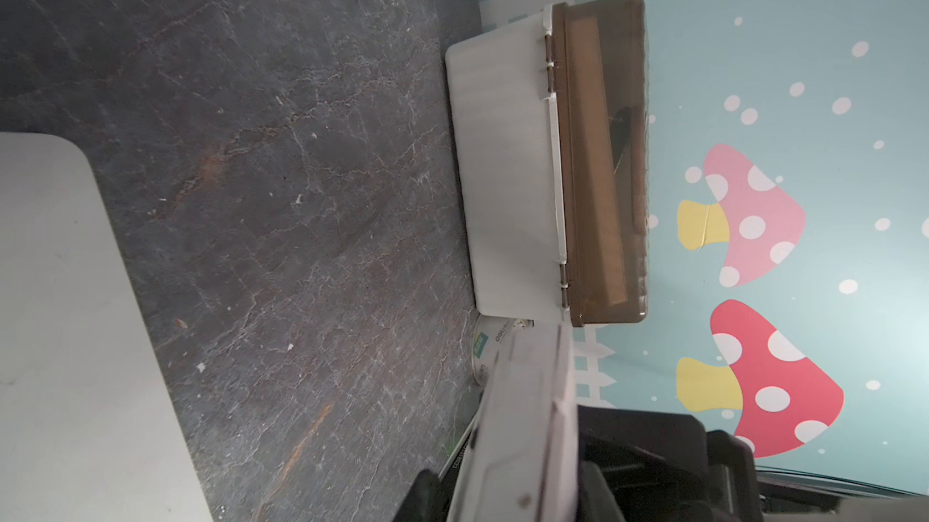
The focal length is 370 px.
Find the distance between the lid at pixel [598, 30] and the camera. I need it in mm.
about 368 mm
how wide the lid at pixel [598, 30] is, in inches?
about 3.4 in
